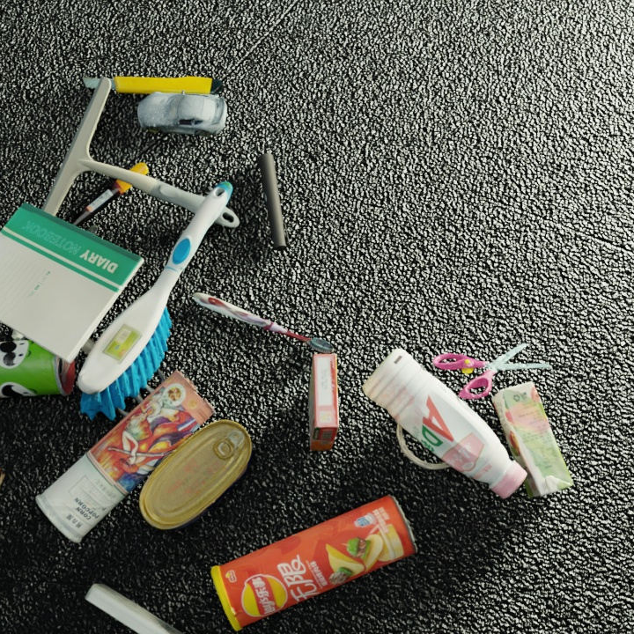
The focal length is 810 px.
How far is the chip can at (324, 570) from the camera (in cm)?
87.8
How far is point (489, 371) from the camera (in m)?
0.92
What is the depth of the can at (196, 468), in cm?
92.3
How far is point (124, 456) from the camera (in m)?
0.89
